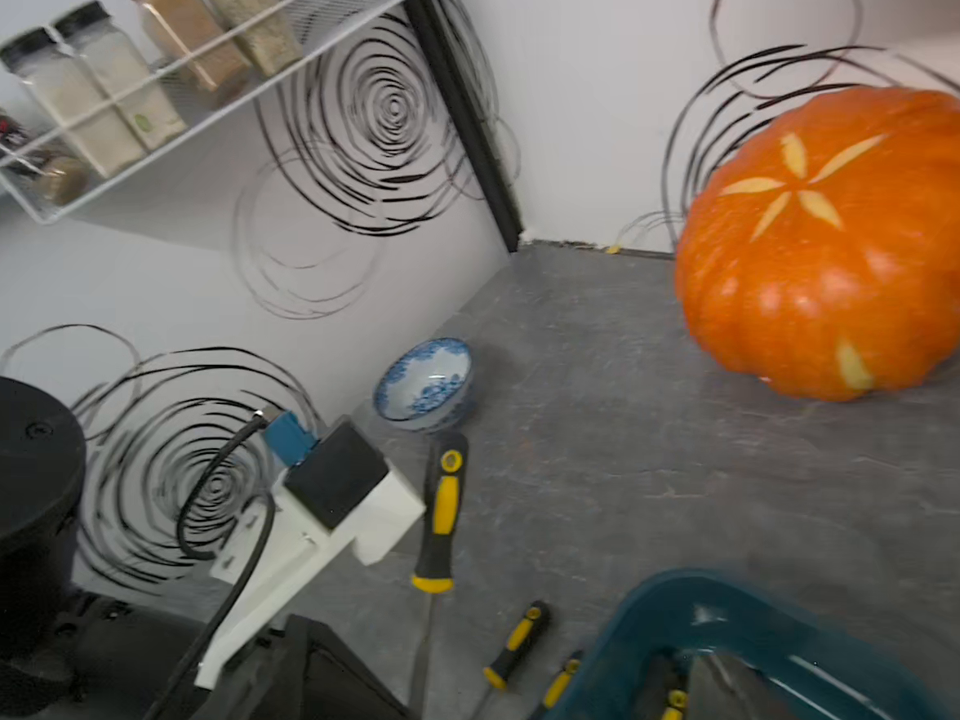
How far ahead of your fingertips is the dark teal storage box at (874, 717), counting only the way the gripper faces?
Answer:
108 mm
How far must the end effector travel sideways and vertically to aim directly at the dark teal storage box at (874, 717)?
Answer:
right 188 mm, down 177 mm
